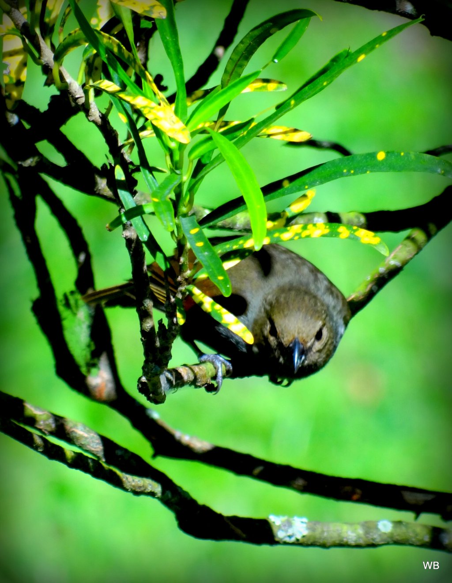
> What length does the narrow pointed leaf at 335,173 have?
4 inches
> real length of the green leaf at 309,93?
4 inches
